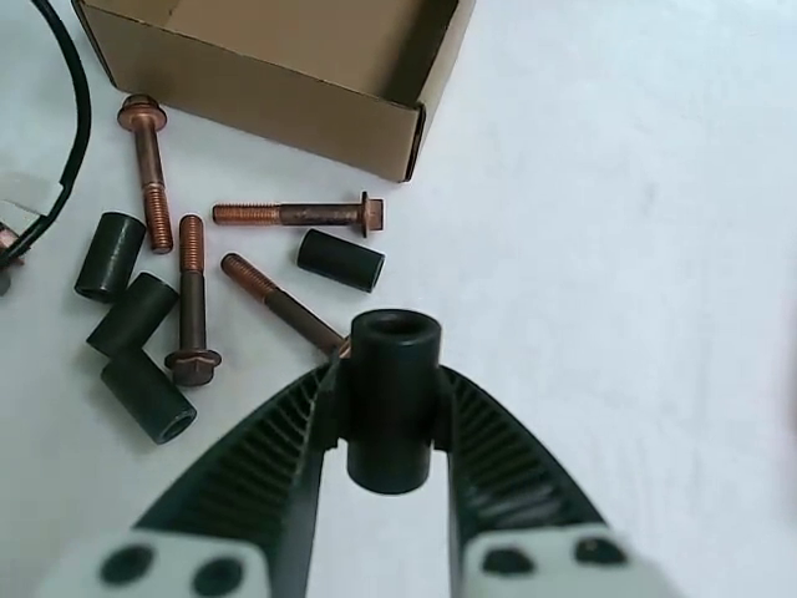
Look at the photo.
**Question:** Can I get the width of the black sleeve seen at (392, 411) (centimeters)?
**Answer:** 2.2 centimeters.

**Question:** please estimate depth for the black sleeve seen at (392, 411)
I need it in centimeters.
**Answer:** 12.8 centimeters.

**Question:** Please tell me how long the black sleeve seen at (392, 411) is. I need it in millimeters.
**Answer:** 45 millimeters.

